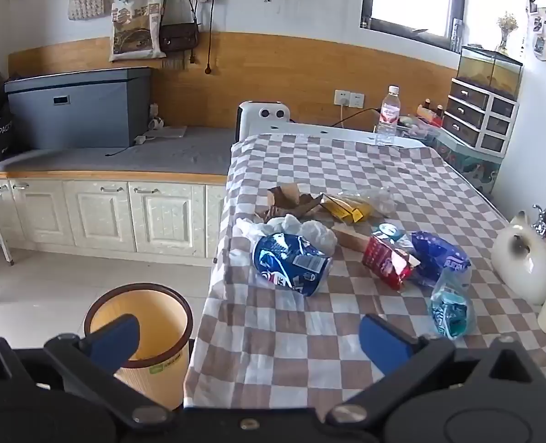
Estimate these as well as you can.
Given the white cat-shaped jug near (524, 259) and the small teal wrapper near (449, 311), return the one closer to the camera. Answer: That's the small teal wrapper.
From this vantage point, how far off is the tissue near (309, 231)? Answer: 52.4 centimeters, roughly.
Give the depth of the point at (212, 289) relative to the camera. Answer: Approximately 45.1 centimeters.
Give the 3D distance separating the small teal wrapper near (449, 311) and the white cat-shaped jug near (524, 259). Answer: Roughly 24.5 centimeters in a straight line.
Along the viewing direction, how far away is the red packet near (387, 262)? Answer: About 49.2 centimeters from the camera.
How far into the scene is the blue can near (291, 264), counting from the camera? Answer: The depth is 43.7 centimeters.
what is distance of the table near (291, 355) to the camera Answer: Close to 36.4 centimeters.
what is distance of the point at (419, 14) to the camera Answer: Maybe 160.5 centimeters.
